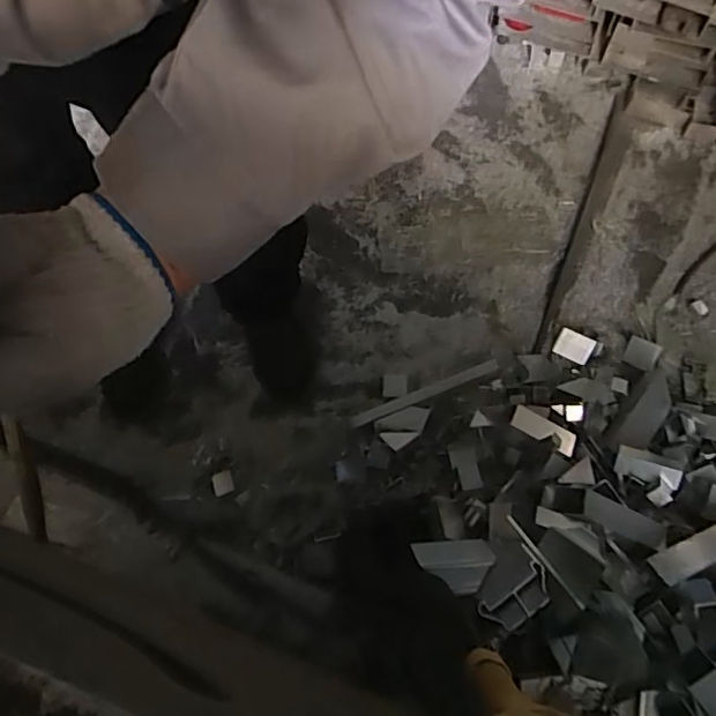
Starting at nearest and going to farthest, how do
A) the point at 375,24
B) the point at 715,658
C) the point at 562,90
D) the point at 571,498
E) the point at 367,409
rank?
the point at 375,24, the point at 715,658, the point at 571,498, the point at 367,409, the point at 562,90

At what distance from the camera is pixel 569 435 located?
0.963 meters

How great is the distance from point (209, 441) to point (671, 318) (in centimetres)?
80.5

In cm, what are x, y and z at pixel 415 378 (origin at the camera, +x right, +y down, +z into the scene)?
(9.8, 3.4, 110.2)

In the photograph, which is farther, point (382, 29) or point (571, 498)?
point (571, 498)

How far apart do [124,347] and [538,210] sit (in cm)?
103.0

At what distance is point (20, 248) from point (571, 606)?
27.66 inches

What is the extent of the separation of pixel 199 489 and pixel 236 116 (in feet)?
2.747

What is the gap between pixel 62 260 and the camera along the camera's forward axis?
0.957 feet

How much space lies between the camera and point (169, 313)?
1.078ft

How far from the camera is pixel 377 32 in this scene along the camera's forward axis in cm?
29.7

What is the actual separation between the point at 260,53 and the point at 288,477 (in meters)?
0.826

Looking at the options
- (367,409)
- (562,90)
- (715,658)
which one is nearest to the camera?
(715,658)

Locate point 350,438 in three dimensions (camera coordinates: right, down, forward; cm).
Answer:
(-1.2, 13.3, 106.9)

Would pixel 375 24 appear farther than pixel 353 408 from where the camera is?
No

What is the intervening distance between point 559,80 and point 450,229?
1.340 ft

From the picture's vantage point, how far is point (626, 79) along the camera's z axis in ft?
4.052

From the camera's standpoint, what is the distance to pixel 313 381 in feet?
3.692

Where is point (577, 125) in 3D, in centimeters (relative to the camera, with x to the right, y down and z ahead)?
(42.9, -45.3, 125.9)

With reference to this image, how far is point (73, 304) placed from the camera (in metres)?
0.281

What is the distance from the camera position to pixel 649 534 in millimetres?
825

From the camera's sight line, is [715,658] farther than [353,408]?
No

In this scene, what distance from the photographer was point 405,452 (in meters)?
1.030
